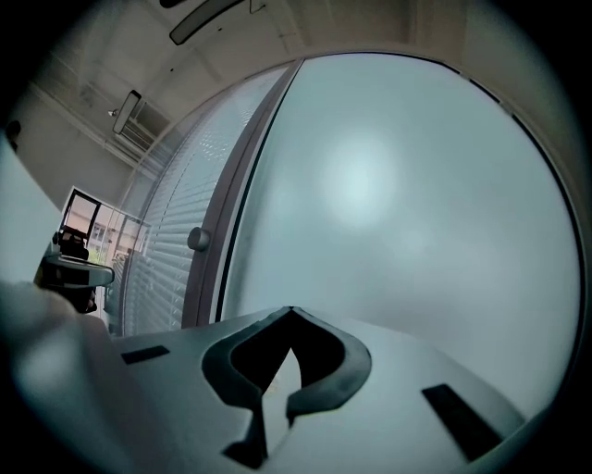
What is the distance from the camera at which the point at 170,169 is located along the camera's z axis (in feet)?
1.23

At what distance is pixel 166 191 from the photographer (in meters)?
0.34

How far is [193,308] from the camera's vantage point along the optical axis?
0.14 metres

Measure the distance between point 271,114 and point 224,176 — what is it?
20.1cm

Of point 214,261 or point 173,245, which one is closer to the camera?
point 214,261

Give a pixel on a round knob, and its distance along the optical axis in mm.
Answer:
[198, 239], 152 mm

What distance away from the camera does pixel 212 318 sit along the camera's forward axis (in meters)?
0.14

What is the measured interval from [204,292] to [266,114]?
14.30 inches

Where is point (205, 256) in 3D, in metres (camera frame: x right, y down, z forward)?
(-0.109, 0.021, 0.158)

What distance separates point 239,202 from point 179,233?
16.1 cm

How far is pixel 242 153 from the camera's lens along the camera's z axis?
0.20 metres

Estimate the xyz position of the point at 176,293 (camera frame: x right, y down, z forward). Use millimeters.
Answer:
(-205, 92, 194)

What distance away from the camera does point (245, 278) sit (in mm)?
183

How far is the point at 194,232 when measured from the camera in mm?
155

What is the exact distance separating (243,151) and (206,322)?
10.10 inches

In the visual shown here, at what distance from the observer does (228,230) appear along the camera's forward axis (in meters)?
0.17
